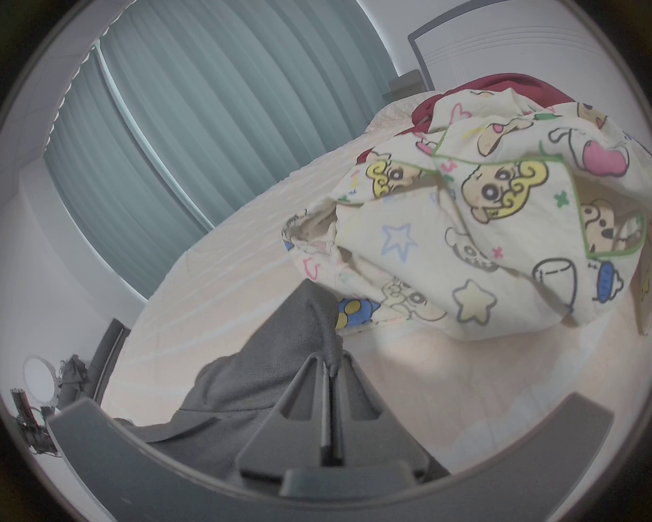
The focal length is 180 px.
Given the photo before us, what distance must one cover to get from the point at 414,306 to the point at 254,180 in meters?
1.351

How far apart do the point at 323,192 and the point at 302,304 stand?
30.7 centimetres

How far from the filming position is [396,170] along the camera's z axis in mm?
110

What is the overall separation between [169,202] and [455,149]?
173.6 cm

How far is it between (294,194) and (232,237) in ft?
0.758

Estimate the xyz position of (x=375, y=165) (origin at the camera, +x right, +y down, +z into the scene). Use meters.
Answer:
(0.036, -0.071, 0.117)

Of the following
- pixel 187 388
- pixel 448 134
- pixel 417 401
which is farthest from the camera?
pixel 187 388

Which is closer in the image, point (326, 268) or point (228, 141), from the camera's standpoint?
point (326, 268)

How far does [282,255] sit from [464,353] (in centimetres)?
22.9

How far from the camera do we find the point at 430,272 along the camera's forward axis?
3.15 inches

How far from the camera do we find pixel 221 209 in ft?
4.048

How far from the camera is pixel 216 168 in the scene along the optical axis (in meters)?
1.042

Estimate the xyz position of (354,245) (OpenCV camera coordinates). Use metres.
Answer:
(0.018, -0.011, 0.113)

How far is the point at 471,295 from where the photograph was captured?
0.224 ft

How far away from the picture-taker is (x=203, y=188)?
110.2 cm

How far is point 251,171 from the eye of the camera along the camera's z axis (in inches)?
43.56

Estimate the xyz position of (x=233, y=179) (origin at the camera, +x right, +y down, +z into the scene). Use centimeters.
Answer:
(-67.2, -59.8, 111.4)

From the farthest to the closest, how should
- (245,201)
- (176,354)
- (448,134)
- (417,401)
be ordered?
(245,201)
(176,354)
(448,134)
(417,401)

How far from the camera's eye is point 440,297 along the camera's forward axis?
75 millimetres

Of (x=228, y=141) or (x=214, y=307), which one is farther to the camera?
(x=228, y=141)

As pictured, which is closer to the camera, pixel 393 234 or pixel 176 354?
pixel 393 234

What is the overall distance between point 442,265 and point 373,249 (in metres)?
0.039

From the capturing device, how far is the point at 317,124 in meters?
0.991
